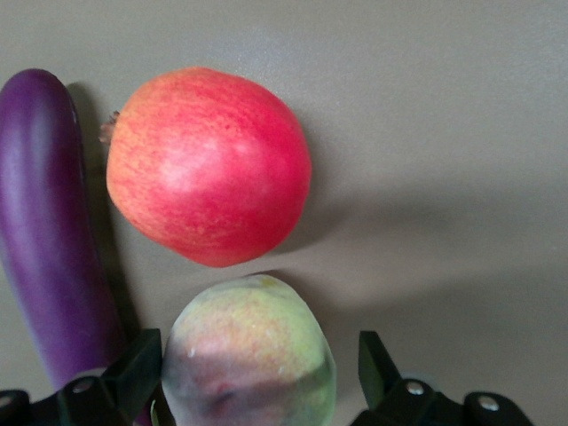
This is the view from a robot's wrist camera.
Prompt: The surface at [51, 277] and the surface at [199, 348]: distance? A rough figure will do.
Response: 8 cm

Prompt: I want to know how far the surface at [166, 183] is from the surface at [523, 299]. A rough figure will do.
Response: 17 cm

Prompt: Identify whichever of the surface at [175, 223] and the surface at [523, 299] lies farther from the camera.
Response: the surface at [523, 299]

Prompt: Is the surface at [51, 277] at less than 10 cm from the camera?
Response: no

Prompt: what is distance of the surface at [213, 90] to the camera
A rough figure will do.
Response: 11 cm

Prompt: the surface at [166, 183] further from lens than the surface at [280, 51]
Response: no

